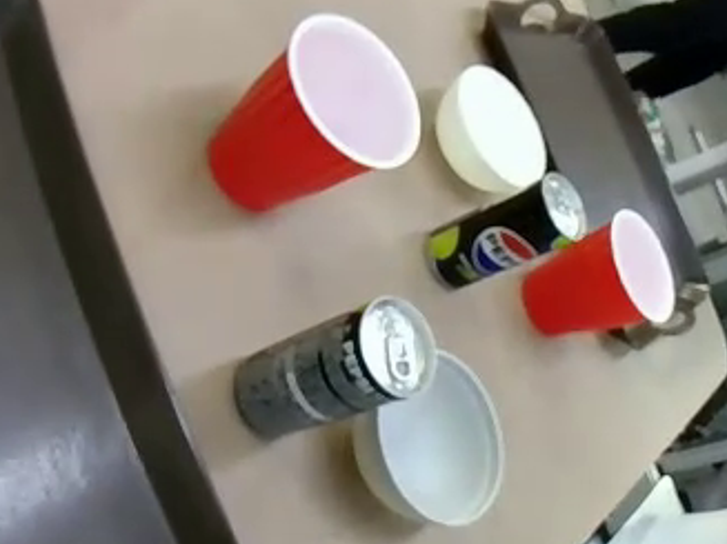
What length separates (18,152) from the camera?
15.77 inches

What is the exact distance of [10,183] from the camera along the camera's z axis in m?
0.39

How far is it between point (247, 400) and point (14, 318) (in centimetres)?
14.6

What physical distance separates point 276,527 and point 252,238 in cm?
18.6

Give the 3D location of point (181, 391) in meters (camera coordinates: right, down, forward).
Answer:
(-0.102, 0.066, 0.439)

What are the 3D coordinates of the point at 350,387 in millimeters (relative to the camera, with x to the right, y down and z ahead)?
(-7, 59, 407)

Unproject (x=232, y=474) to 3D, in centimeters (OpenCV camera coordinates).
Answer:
(-7.7, 11.5, 44.9)

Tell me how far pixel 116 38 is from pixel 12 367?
22.7 centimetres

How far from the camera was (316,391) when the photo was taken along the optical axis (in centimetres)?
42.5

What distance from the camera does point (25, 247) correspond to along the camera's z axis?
0.39 metres

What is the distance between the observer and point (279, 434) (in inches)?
18.23

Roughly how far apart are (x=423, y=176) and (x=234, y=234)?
227 millimetres

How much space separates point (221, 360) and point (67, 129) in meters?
0.16

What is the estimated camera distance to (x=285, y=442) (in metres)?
0.49

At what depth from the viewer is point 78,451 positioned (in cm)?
38.1

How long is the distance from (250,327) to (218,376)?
0.149 ft

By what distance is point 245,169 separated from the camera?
1.586 ft

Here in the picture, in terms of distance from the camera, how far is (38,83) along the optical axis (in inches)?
15.66
